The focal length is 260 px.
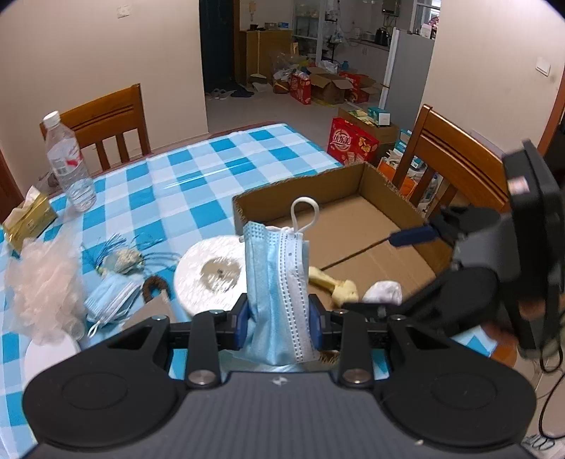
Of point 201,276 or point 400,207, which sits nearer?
point 201,276

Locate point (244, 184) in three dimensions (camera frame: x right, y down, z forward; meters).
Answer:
(-0.071, -0.105, 0.516)

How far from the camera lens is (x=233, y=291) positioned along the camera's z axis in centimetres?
24.5

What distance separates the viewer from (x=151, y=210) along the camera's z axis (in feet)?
1.506

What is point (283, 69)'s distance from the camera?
3250 millimetres

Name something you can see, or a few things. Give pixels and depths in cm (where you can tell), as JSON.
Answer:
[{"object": "pale mesh bath puff", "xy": [42, 279]}, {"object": "folded blue pleated face mask", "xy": [277, 282], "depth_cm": 13.9}, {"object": "checkered counter", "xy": [198, 187], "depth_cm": 50.7}]

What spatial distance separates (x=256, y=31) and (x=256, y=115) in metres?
1.533

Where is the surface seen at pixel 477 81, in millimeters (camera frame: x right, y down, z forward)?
(1197, -943, 1036)

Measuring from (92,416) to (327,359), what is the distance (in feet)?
0.756

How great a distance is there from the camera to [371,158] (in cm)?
171.4

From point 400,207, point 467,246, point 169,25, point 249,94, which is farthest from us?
point 249,94

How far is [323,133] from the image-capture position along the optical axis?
2382mm

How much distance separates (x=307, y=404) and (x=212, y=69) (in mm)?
4187

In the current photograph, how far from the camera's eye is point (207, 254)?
272 mm

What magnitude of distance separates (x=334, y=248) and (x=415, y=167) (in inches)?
56.66

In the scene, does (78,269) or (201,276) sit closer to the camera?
(201,276)

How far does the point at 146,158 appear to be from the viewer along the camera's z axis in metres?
0.585

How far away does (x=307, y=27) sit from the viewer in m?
3.094
